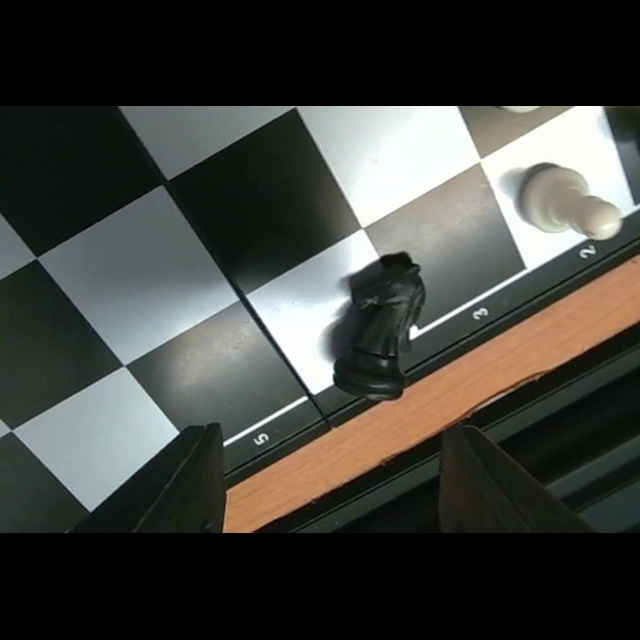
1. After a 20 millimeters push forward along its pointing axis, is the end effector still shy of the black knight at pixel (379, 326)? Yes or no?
yes
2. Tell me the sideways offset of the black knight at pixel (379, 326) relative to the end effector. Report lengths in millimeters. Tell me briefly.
Best guess: 10 millimeters right.
